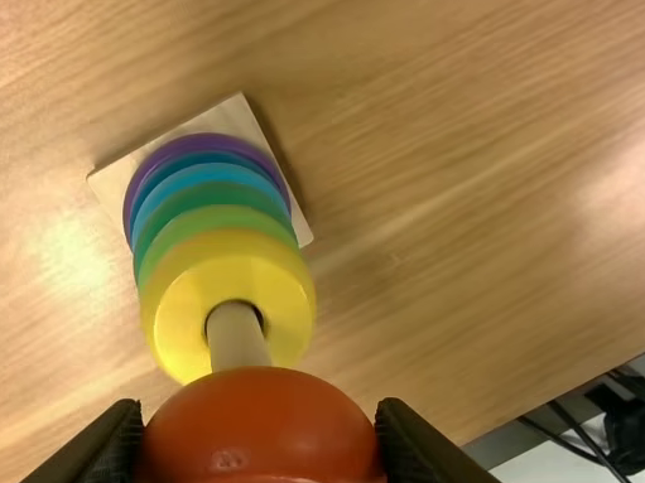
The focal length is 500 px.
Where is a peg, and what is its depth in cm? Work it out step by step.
Position in the image: (237, 339)
Opposite edges: (207, 342), (263, 330)
Span in pixels = √((263 - 207)² + (342 - 330)²) = 57 px
True span ≈ 1.4 cm
Depth = focal length · true span / span in pixels = 500 · 1.4 / 57 = 12.3 cm
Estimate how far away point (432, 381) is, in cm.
33.1
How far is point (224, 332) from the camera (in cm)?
12.0
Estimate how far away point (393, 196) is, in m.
0.278
